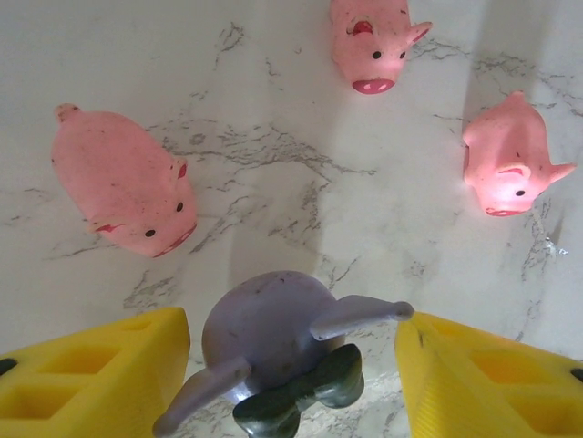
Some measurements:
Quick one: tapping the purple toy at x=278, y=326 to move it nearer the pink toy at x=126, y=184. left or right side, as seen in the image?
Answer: right
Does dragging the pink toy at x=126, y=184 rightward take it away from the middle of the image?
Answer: no
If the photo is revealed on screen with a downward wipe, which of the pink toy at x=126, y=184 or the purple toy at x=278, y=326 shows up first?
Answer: the pink toy
